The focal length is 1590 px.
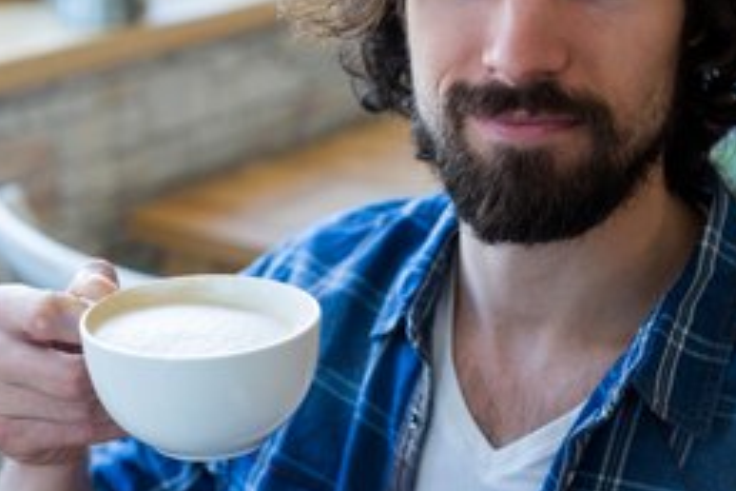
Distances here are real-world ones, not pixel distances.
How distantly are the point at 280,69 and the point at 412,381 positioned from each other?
4.88ft

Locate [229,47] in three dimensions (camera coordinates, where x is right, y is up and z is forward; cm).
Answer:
(-21, 30, 241)

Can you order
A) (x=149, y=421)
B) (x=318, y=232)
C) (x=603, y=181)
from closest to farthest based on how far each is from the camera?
(x=149, y=421), (x=603, y=181), (x=318, y=232)

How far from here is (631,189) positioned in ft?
3.51

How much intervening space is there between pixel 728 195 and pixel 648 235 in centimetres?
6

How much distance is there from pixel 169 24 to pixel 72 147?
24 cm

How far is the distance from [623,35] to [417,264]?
23 cm

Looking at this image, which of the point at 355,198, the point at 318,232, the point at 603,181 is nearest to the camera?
the point at 603,181

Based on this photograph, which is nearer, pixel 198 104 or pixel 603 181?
pixel 603 181

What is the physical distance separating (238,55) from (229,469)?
1331mm

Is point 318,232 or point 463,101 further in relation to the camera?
point 318,232

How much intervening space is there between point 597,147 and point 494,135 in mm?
66

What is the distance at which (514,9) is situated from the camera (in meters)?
1.04

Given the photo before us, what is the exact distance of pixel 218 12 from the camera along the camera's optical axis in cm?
232

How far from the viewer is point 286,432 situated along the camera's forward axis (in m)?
1.15

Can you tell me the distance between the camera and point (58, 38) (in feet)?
6.71

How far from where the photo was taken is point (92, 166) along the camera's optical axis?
7.03 ft

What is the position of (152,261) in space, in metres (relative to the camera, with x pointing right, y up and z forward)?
(-0.31, -0.02, 2.26)

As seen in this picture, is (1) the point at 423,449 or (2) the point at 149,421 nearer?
(2) the point at 149,421

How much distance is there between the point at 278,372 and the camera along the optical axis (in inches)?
32.2

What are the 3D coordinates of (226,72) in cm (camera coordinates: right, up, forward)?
(-21, 26, 241)

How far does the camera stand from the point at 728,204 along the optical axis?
111 centimetres

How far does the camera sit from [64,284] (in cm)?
150
